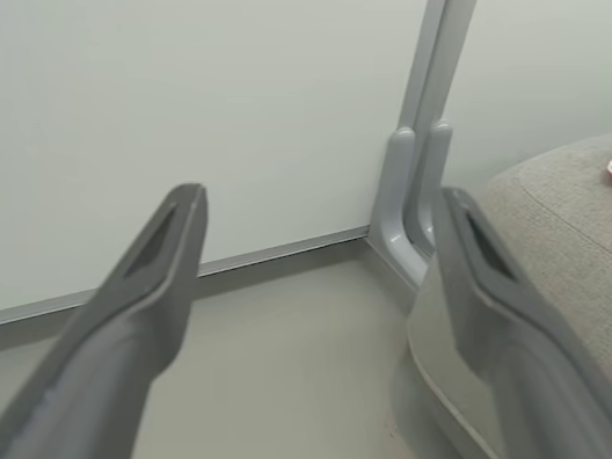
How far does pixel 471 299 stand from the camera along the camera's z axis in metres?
0.092

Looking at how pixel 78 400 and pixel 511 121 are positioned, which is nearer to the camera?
pixel 78 400

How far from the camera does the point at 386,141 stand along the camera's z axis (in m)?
0.785

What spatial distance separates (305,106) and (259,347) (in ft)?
1.053

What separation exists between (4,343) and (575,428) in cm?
75.5

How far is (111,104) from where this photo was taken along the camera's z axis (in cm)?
57.1

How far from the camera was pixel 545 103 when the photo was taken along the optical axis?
0.904 m

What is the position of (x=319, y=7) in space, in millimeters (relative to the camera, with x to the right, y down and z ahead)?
(16, -249, 622)

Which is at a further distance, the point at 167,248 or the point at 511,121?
the point at 511,121

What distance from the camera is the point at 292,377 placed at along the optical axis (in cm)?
71.9

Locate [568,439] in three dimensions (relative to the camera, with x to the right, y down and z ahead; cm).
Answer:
(3.2, 2.6, 6.8)

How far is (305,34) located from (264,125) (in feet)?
0.381

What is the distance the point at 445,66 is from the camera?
0.763 m

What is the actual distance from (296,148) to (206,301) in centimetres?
25.9

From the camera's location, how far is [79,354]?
75 mm

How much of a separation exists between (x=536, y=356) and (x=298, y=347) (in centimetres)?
69.9

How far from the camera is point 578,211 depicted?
461mm

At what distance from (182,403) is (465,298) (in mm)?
626

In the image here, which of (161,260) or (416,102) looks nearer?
(161,260)

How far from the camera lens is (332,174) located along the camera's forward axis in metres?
0.771

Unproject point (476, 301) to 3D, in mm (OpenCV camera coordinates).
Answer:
(27, 12, 90)

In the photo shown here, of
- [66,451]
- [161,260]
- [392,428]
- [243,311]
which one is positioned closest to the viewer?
[66,451]

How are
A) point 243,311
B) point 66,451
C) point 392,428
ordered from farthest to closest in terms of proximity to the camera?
1. point 243,311
2. point 392,428
3. point 66,451
